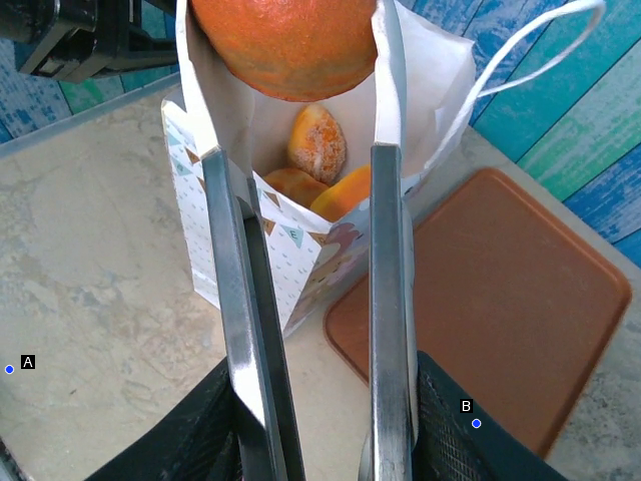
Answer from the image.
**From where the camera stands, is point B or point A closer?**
point B

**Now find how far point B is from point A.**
approximately 44.4 cm

